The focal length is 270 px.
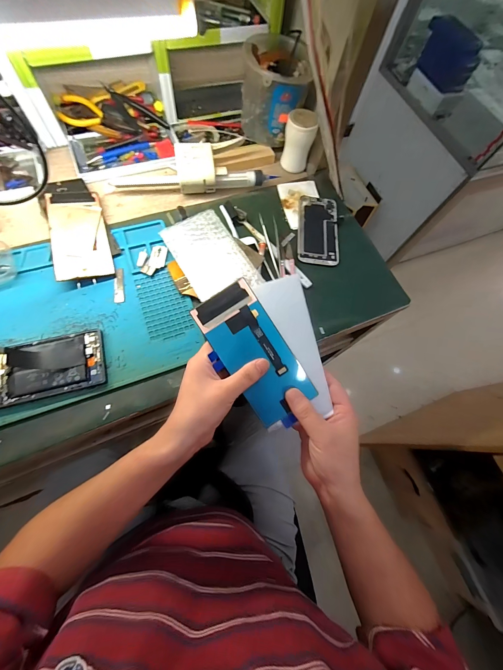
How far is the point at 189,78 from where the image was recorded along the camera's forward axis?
18.98 inches

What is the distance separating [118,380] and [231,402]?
0.528 ft

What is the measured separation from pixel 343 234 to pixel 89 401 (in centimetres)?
46.3

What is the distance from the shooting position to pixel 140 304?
39.0 cm

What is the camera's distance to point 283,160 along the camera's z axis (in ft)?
1.712

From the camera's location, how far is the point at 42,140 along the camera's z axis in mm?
467

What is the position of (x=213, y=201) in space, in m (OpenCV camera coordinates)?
(-0.066, -0.234, 0.476)

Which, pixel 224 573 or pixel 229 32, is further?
pixel 229 32

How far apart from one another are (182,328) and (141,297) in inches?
3.11

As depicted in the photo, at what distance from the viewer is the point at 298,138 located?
1.550 ft

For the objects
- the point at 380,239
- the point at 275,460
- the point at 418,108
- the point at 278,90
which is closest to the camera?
the point at 278,90

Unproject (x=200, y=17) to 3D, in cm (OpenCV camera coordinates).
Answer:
(-8.0, -49.6, 42.3)

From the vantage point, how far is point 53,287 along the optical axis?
0.375 metres

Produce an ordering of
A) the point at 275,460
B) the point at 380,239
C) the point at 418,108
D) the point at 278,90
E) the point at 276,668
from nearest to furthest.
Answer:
the point at 276,668 → the point at 278,90 → the point at 275,460 → the point at 418,108 → the point at 380,239

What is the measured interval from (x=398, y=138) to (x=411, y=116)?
7.0 centimetres

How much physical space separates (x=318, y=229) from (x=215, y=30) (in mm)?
347

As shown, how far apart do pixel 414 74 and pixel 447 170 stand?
317 mm

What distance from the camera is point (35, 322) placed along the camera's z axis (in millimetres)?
360

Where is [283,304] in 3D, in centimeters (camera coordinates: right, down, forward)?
(3.6, -3.5, 30.8)

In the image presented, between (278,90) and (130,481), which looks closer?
(130,481)

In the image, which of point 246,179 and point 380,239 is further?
point 380,239

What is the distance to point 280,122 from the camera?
1.557 feet

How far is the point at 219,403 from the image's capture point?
0.277 m
